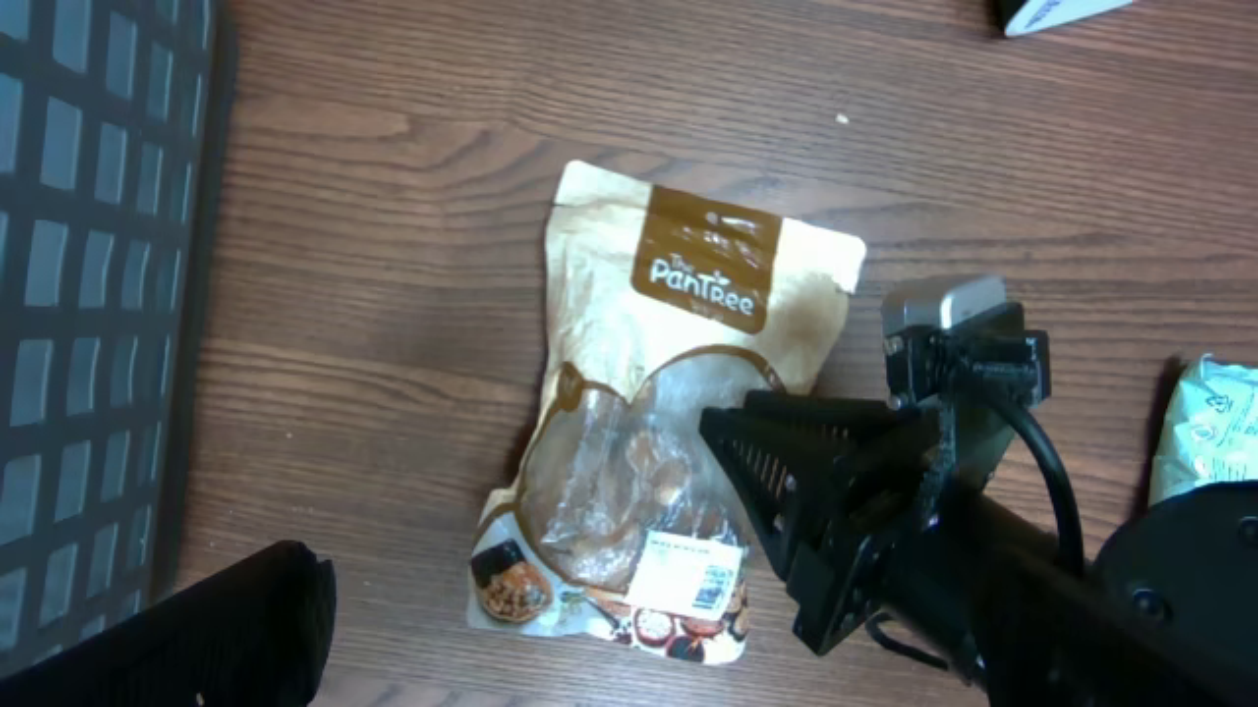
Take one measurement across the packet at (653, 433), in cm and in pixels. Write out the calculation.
Actual size ≈ 22.0 cm
Endpoints: (599, 635), (716, 202)
Apparent size = √((716 − 599)² + (635 − 202)²) = 449 px
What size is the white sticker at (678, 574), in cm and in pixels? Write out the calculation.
Actual size ≈ 4.8 cm
Endpoints: (636, 565), (735, 586)
Apparent size = √((735 − 636)² + (586 − 565)²) = 101 px
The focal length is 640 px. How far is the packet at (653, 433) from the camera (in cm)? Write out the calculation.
Depth = focal length × actual size ÷ apparent size = 640 × 22.0 ÷ 449 = 31.4 cm
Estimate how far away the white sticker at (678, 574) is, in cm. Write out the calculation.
Depth = focal length × actual size ÷ apparent size = 640 × 4.8 ÷ 101 = 30.4 cm
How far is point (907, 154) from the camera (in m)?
0.33
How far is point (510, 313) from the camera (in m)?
0.32
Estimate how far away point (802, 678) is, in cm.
33.8
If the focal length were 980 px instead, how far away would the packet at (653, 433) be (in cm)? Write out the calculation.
Depth = focal length × actual size ÷ apparent size = 980 × 22.0 ÷ 449 = 48.0 cm
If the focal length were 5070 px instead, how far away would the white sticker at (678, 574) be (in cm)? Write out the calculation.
Depth = focal length × actual size ÷ apparent size = 5070 × 4.8 ÷ 101 = 241.0 cm
